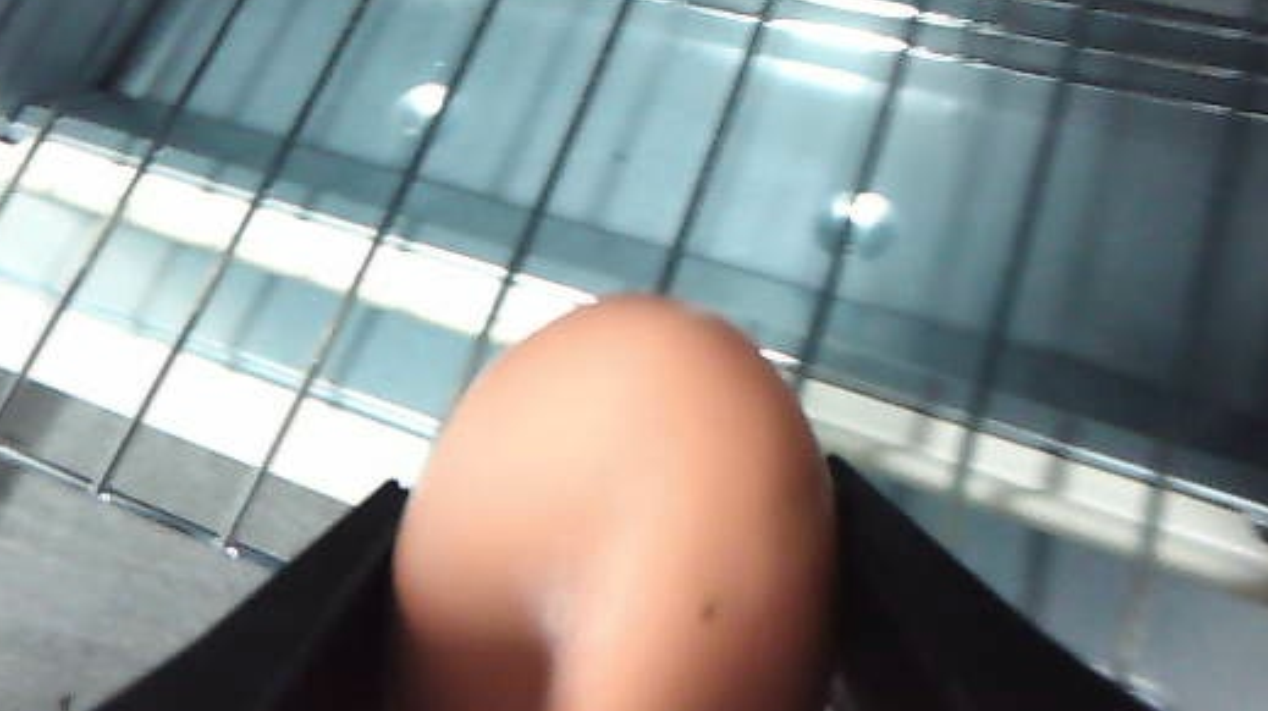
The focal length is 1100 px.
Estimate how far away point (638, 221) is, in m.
0.230
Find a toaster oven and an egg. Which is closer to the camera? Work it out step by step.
Toaster oven: pixel (301, 23), depth: about 27.3 cm
Egg: pixel (616, 541), depth: about 9.2 cm
Compare the depths: 9.2 < 27.3
Answer: egg
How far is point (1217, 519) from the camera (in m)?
0.179
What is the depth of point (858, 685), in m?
0.096
